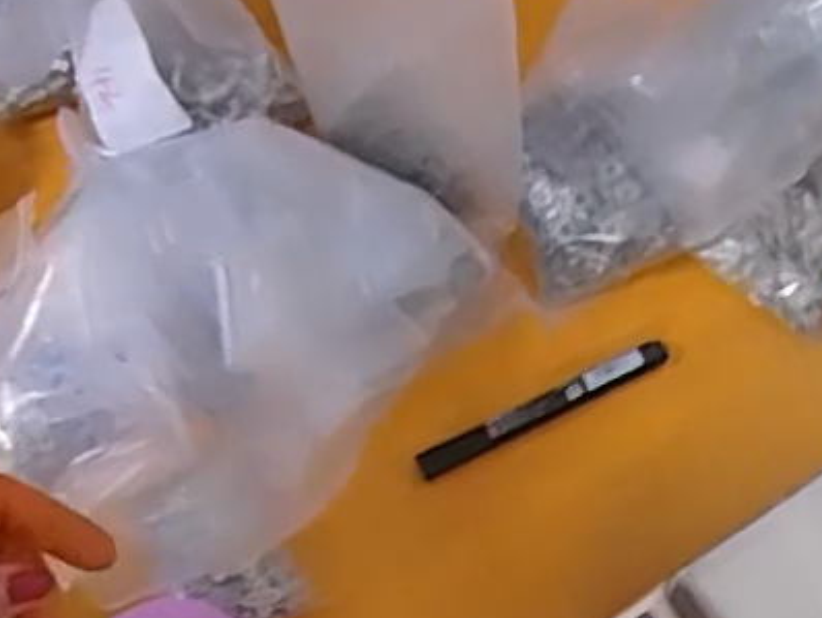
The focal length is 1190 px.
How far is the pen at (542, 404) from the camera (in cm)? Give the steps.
Opposite edges: (418, 471), (667, 346)
True span across the line of sight ≈ 14.3 cm
Span in the image = √((667 − 418)² + (471 − 346)²) = 279 px
Distance = focal length × true span ÷ span in the image = 1190 × 14.3 ÷ 279 = 61.0 cm
